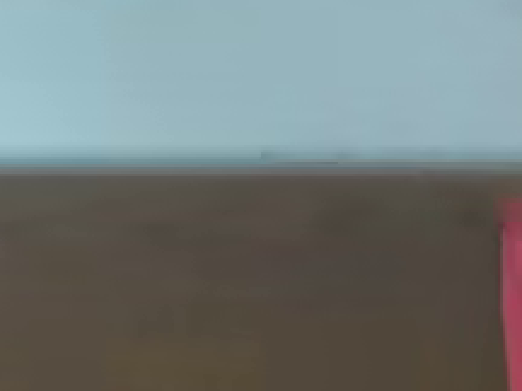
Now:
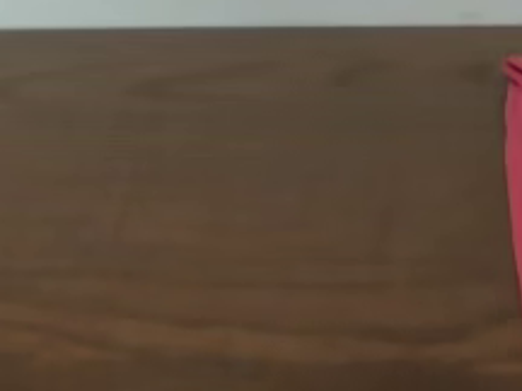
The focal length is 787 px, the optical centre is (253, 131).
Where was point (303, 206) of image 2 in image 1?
[306, 355]
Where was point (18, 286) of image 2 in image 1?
out of view
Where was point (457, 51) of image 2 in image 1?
[454, 195]
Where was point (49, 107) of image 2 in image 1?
[63, 249]
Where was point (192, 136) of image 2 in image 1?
[199, 280]
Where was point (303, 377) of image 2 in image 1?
out of view
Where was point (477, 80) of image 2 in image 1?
[472, 225]
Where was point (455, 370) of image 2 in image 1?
out of view
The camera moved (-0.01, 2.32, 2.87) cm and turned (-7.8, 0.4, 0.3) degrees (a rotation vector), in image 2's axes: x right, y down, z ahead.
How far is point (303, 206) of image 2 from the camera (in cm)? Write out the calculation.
Match in image 1: (306, 355)
Lens distortion: small
With the camera's turn undone = (306, 355) rotated by (7.8, -0.4, -0.3) degrees = (300, 243)
Parallax in y = 243 - 206 = 37 px
Pixels from centre = 243 - 131 = 112 px
Depth = (focal length * move down - pixels from centre * move ahead) / parallax = (787 * 2.32 - 112 * 2.87) / 37 = (1825.84 - 321.44) / 37 = 1504.4 / 37 = 40.7 cm
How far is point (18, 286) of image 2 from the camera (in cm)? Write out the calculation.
Match in image 1: out of view, so can't triangulate
Depth by eye ≈ 36.7 cm
